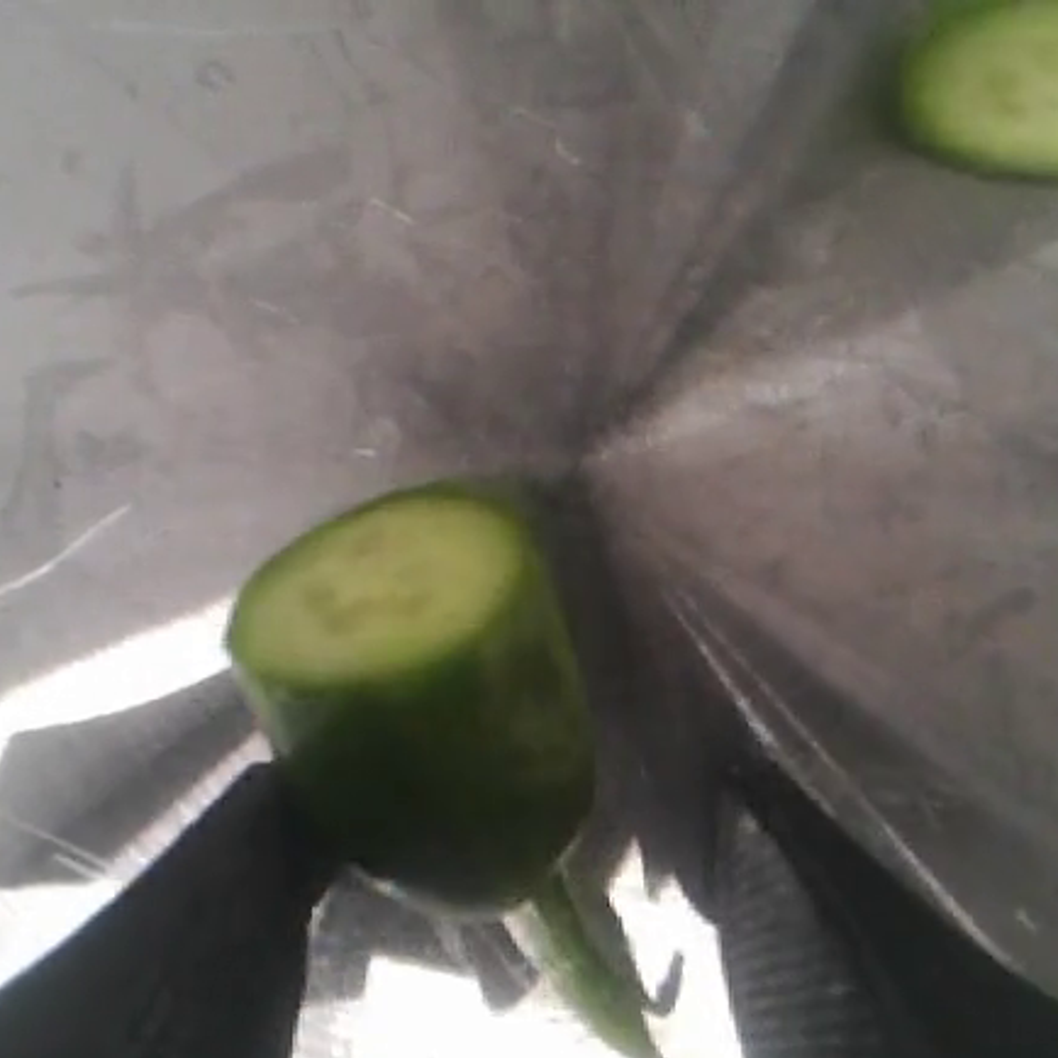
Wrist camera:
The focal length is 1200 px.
### how wide the green vegetable @ (420, 705) is? Report lengths in mm.
26

### Give the true size of the green vegetable @ (420, 705) along its longest axis. Report lengths in mm.
37

### The green vegetable @ (420, 705) and the steel plate @ (88, 293): which is further from the camera?
steel plate

